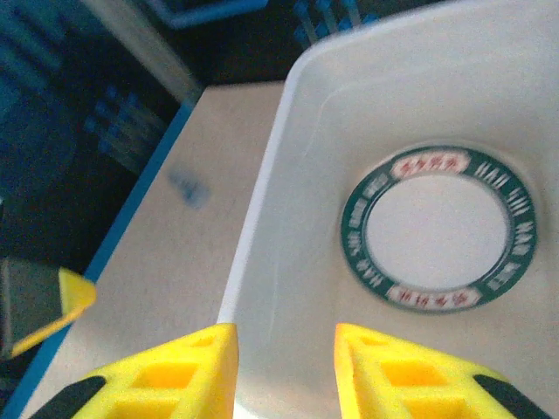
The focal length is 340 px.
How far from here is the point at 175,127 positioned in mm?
728

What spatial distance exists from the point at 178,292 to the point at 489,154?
0.432 m

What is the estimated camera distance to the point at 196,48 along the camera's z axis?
0.636 meters

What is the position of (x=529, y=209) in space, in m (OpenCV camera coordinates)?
(0.229, -0.003, 0.311)

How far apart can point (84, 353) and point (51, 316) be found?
14.08 inches

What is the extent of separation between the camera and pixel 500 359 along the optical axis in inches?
11.61

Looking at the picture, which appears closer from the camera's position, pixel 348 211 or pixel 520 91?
pixel 520 91

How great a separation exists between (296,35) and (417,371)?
1.780 feet

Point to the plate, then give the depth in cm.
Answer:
[436, 229], 35.7 cm

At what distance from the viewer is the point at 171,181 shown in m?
0.632

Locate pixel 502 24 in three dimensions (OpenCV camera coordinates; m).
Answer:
(0.173, -0.147, 0.264)

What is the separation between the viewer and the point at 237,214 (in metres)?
0.517

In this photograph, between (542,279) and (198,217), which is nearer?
(542,279)

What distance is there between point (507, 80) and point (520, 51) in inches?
1.11

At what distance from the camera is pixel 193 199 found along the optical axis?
579 millimetres

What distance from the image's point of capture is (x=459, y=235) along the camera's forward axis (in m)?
0.343

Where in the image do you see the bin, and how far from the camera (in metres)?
[262,217], 0.266 metres

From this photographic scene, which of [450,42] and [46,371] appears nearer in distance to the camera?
[450,42]

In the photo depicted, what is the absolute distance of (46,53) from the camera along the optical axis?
1.765 ft
